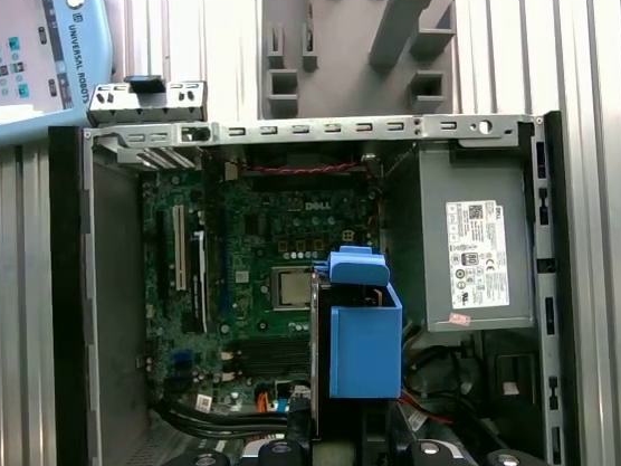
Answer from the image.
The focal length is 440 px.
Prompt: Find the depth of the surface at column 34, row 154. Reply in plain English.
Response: About 477 mm.

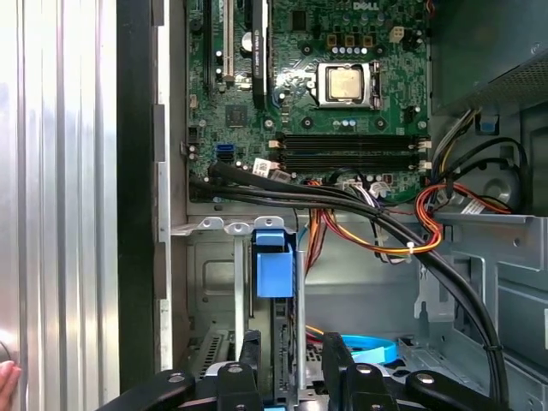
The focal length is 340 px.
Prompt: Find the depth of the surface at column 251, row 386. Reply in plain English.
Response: About 95 mm.

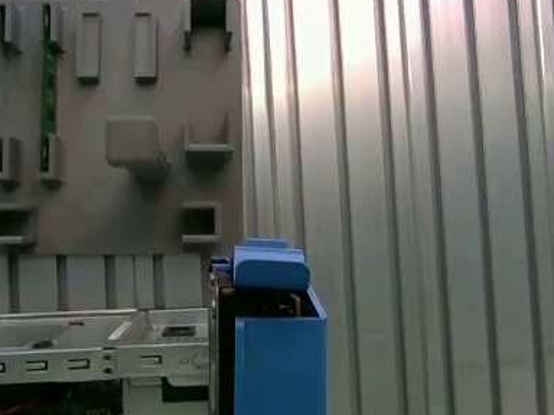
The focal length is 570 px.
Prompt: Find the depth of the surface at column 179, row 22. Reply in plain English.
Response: About 471 mm.

